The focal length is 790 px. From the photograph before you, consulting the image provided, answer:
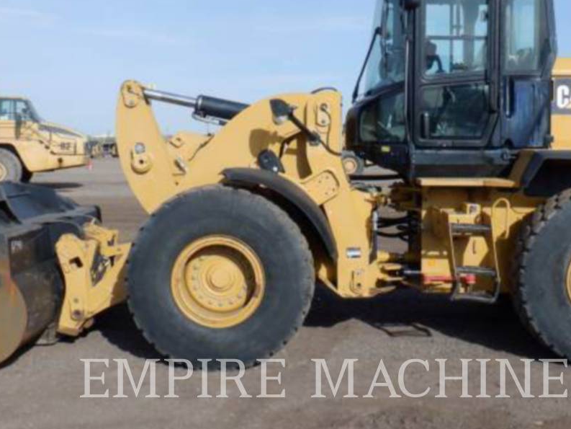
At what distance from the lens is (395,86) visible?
5.65m

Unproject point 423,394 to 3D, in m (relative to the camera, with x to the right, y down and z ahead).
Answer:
(0.84, 1.09, 4.79)

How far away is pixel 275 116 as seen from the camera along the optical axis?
5.49 metres

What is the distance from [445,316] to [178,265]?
2.60 m

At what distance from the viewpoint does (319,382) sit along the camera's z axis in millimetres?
5054

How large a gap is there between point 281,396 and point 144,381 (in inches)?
35.9

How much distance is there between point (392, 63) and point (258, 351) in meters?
2.28

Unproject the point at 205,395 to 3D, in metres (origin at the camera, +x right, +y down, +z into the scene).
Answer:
(-0.48, 1.09, 4.84)

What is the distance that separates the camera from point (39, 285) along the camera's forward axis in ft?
17.4

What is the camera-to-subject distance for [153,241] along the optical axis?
5.18 meters

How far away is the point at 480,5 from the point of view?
5470mm

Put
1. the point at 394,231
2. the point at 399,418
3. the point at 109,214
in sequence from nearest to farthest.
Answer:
the point at 399,418, the point at 394,231, the point at 109,214

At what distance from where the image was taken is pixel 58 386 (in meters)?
5.02

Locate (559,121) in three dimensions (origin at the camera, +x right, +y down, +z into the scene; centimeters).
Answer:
(198, -67, 553)

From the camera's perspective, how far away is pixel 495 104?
5.46 metres

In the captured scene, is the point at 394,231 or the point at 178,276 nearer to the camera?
the point at 178,276

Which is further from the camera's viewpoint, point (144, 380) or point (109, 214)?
point (109, 214)

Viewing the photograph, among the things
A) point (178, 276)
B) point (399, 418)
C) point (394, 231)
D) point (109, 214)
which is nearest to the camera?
point (399, 418)

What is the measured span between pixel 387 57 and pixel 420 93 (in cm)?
47

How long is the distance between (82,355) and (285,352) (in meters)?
1.41

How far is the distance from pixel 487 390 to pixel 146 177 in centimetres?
277

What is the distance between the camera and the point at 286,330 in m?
5.16

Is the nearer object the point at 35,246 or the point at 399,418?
the point at 399,418
